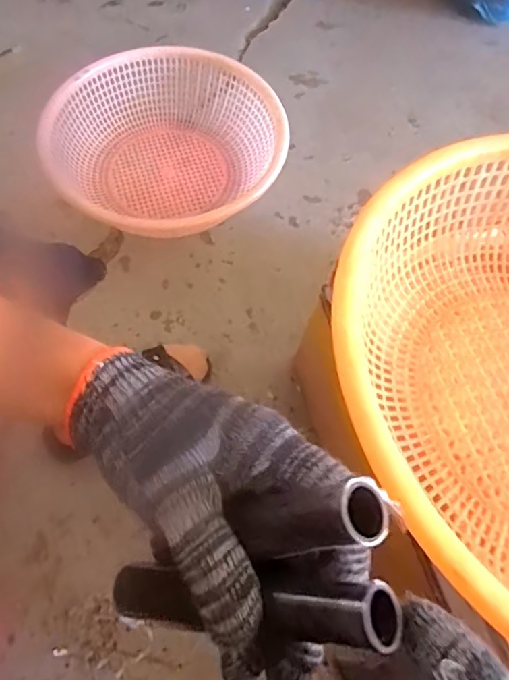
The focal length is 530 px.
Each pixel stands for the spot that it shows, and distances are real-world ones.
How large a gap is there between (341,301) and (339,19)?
104.7cm

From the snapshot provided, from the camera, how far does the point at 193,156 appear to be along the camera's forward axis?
955 mm

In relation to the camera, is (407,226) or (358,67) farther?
(358,67)

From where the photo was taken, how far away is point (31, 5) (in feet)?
3.474

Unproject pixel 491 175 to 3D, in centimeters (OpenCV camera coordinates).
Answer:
(21.9, -15.4, 49.2)

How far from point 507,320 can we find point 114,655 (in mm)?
562

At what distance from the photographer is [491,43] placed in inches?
45.25

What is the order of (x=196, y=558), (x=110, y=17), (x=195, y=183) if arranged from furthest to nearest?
(x=110, y=17) > (x=195, y=183) > (x=196, y=558)

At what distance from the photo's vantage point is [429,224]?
511mm

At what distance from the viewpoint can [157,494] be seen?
224 millimetres

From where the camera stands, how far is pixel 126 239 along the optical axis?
2.873 feet

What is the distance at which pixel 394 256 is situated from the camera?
0.499 metres

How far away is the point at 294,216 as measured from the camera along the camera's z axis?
0.918 metres

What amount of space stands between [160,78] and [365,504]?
944 mm

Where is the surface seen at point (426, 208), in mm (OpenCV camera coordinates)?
(156, -123, 488)

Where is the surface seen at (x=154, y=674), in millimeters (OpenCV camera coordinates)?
(-115, 358, 675)

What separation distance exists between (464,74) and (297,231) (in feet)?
1.965

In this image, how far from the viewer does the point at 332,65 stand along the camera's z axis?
108.5 centimetres

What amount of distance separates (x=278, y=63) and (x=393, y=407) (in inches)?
34.35

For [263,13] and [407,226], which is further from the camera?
[263,13]

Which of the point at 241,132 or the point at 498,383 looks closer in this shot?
the point at 498,383

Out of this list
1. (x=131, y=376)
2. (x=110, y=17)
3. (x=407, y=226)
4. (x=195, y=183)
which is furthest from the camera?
(x=110, y=17)

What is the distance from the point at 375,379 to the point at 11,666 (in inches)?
20.33
